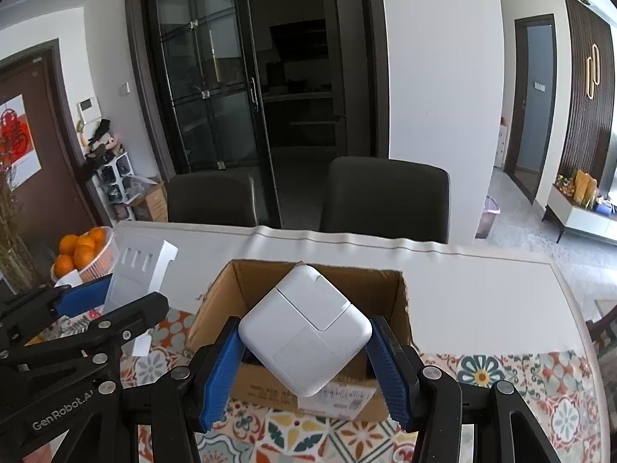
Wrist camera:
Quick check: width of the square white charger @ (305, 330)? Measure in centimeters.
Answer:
4.3 centimeters
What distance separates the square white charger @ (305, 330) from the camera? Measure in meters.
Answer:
0.102 meters
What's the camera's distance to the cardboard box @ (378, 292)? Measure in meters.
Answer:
0.340 meters
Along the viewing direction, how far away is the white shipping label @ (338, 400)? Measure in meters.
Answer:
0.253 meters
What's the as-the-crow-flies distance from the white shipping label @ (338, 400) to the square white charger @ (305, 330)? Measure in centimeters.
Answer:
20.1 centimeters
